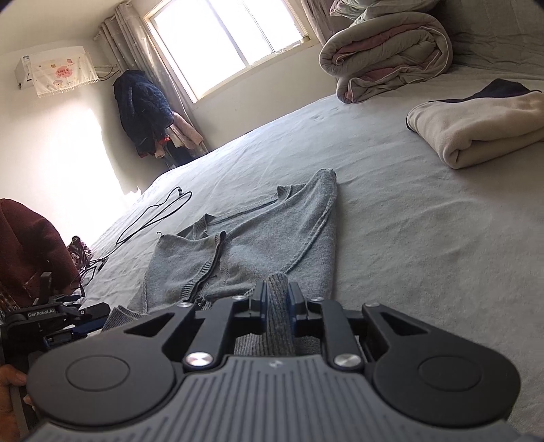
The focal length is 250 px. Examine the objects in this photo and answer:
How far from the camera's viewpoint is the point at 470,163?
216mm

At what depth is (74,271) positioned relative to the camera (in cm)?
71.1

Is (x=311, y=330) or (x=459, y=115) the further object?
(x=459, y=115)

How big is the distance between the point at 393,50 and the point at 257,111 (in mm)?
1901

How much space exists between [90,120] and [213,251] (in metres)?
2.514

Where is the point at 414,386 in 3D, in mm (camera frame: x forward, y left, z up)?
(44, -33, -38)

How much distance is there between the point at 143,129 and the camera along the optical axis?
217.3 cm

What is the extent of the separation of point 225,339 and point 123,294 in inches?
17.32

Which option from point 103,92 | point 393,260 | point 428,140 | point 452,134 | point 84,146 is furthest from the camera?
point 103,92

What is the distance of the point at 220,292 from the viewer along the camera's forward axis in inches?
9.39

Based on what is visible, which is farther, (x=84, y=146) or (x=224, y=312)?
(x=84, y=146)

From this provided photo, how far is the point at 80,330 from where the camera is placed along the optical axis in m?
0.201

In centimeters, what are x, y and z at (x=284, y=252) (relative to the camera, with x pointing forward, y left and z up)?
(26.2, -1.1, -2.8)

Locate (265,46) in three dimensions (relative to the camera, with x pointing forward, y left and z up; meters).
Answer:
(2.103, 0.084, 1.817)

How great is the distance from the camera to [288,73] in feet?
6.910

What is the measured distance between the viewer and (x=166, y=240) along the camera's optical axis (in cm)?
44.1

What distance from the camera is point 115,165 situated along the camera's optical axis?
6.894 feet

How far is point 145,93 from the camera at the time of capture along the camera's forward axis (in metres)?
2.048

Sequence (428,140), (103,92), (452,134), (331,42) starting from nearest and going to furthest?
(452,134)
(428,140)
(331,42)
(103,92)

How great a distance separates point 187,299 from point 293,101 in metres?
2.373

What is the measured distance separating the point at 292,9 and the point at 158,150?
1.968 meters

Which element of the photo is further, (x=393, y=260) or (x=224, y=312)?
(x=393, y=260)

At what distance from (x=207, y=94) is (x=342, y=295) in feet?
8.898
